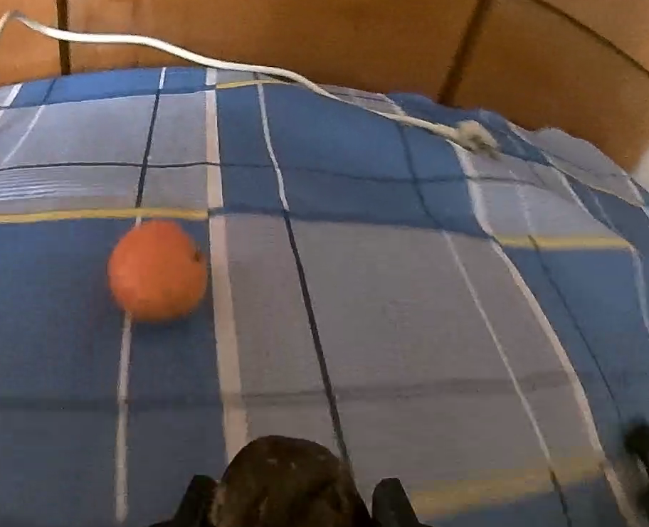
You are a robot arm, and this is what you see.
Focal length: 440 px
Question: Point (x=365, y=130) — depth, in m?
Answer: 0.304 metres.

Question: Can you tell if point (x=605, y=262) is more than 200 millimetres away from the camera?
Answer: Yep

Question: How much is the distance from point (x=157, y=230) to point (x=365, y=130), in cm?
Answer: ~19.2 centimetres

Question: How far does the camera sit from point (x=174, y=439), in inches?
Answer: I'd estimate 5.1 inches.

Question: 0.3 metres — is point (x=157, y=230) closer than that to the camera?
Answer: Yep

